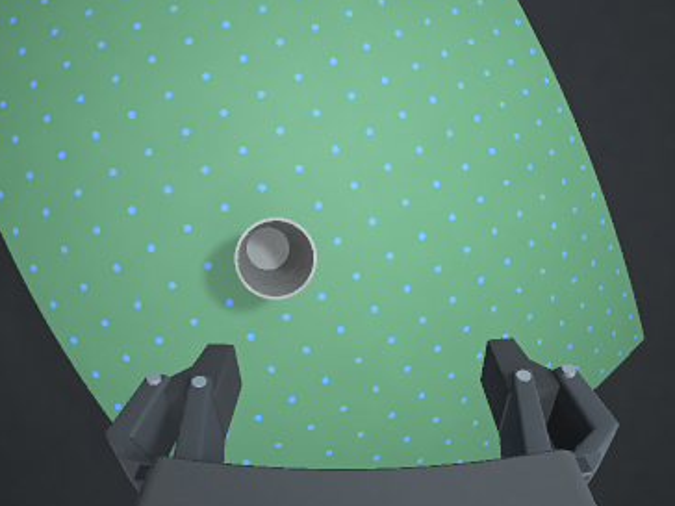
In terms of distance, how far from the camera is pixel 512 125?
1.872 feet

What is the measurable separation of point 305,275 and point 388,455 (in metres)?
0.313

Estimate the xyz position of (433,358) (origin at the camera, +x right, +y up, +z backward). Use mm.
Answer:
(125, -142, -580)

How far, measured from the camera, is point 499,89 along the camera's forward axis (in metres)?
0.560

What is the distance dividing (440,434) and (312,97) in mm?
486

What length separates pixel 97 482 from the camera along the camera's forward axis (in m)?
1.163

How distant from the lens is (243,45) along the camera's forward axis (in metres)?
0.476

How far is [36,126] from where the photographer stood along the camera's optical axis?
0.429 metres

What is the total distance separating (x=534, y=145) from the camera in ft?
1.913

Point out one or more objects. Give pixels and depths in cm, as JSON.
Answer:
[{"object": "cup", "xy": [275, 258], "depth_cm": 51.1}]

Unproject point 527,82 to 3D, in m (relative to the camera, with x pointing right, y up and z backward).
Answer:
(0.273, 0.239, -0.570)

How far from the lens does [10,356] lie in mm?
1063

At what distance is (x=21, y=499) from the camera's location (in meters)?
1.104
